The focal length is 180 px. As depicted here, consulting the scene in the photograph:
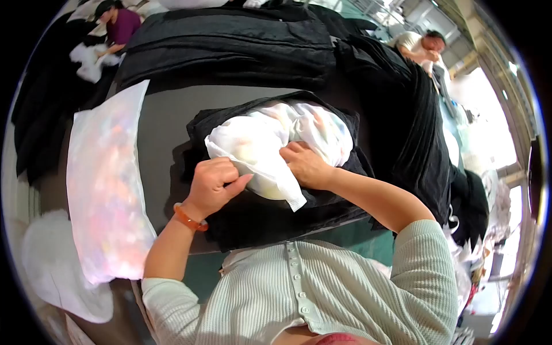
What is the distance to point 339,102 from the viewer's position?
29.41 inches

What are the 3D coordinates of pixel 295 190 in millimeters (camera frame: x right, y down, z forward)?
(32, 16, 263)

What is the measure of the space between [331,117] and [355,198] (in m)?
0.202

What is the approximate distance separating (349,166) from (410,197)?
216 millimetres

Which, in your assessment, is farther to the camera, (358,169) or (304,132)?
(358,169)

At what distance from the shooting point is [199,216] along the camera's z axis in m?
0.254

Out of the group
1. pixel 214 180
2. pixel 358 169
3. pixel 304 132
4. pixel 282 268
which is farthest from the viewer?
pixel 358 169

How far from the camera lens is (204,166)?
23.7 cm

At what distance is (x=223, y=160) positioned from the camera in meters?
0.264

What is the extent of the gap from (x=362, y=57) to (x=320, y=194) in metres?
0.588

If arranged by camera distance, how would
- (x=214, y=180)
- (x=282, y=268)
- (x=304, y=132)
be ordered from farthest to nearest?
(x=304, y=132), (x=282, y=268), (x=214, y=180)

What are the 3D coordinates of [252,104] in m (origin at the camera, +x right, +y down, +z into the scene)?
(-0.045, -0.163, 0.357)

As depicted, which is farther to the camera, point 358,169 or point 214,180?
point 358,169

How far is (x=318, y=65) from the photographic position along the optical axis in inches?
23.72

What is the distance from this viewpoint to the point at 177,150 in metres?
0.466

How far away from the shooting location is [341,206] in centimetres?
51.2

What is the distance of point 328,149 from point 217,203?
0.268 m

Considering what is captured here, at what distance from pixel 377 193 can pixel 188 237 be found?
343mm

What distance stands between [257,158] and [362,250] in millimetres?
1725

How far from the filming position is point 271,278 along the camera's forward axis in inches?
10.37

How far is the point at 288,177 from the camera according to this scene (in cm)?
27.7

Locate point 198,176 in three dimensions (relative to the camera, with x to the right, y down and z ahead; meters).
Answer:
(-0.103, -0.005, 0.227)
